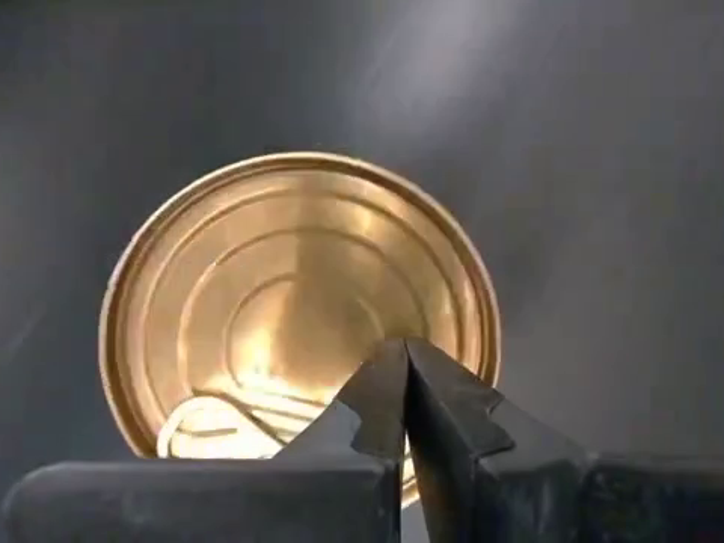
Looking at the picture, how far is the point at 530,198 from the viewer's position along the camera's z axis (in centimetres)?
12.7

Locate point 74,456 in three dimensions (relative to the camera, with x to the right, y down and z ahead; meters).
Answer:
(-0.084, 0.054, 0.141)

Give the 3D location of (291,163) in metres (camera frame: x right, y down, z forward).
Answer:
(-0.016, -0.025, 0.115)

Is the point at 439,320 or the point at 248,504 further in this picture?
the point at 439,320

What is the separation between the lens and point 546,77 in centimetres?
12.1

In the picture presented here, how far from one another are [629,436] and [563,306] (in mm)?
46

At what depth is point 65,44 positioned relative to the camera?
4.69 inches

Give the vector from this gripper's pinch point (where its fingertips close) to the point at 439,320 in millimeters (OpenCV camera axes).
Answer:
(8, -8, 9)

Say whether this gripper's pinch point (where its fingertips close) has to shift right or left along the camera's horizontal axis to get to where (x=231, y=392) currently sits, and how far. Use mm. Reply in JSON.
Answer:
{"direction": "left", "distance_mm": 42}

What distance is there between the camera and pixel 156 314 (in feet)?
0.391

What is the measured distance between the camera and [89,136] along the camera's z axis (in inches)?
4.86

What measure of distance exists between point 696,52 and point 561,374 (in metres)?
0.090

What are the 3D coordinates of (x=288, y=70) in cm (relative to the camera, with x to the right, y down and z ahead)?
(-1.8, -5.0, 12.1)

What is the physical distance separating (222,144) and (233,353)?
0.053m

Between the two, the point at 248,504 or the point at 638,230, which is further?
the point at 638,230

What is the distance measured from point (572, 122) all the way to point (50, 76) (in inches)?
5.16

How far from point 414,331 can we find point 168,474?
0.289 ft

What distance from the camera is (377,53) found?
4.72 inches

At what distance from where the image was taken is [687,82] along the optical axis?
122mm

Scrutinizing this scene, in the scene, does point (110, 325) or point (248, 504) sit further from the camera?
point (110, 325)

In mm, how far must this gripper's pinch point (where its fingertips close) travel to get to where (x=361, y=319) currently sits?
16

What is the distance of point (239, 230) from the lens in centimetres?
11.7

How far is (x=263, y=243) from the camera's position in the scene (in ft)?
0.386

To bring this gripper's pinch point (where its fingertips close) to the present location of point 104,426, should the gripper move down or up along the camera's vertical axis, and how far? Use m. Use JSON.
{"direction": "down", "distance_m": 0.024}

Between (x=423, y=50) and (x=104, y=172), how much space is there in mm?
86
